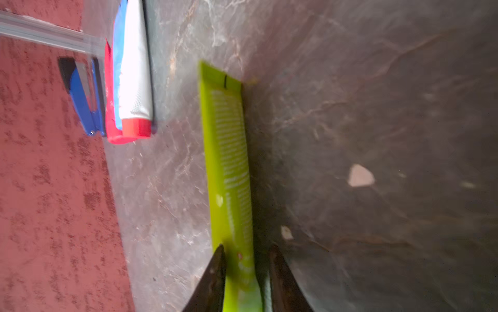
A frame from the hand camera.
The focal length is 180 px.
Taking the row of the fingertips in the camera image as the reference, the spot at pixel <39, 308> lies below it.
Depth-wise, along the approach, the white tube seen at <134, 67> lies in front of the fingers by 0.135m.
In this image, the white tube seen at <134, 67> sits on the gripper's left.
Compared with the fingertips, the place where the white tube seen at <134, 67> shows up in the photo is higher.
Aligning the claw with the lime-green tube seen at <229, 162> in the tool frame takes 0.009m left and 0.047m up.
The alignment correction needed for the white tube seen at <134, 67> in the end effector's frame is 0.115m left and 0.082m up.
